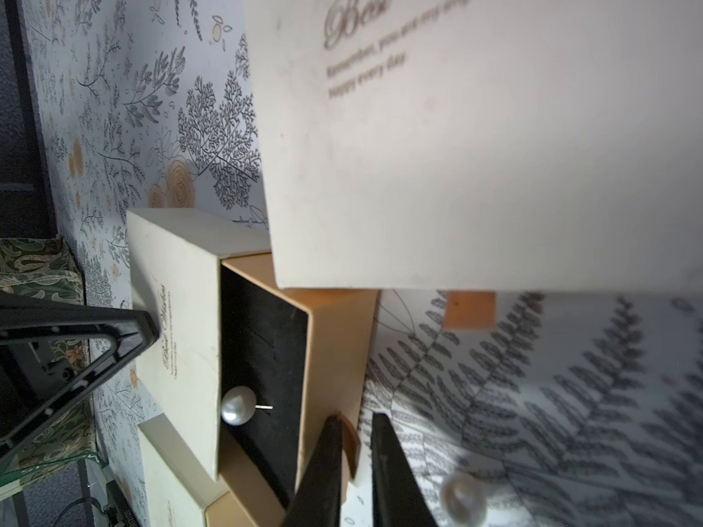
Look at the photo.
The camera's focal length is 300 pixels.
I need to center on the pearly round earring at pixel (x=239, y=406). Shift left or right?
left

how far is the pearly round earring at pixel (x=239, y=406) in front of gripper along the direction its pointing
(in cm) No need to be exact. Just the number.
2

